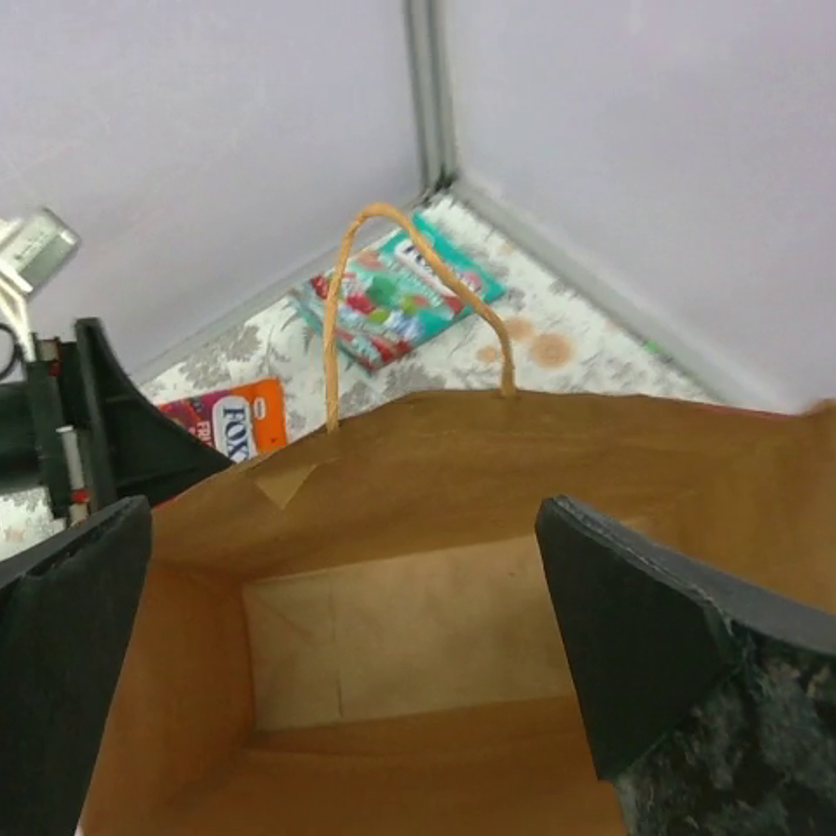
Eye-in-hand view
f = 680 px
Question: how far forward must the claw go to be level with the paper bag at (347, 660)
Give it in centimetres.
Answer: 11 cm

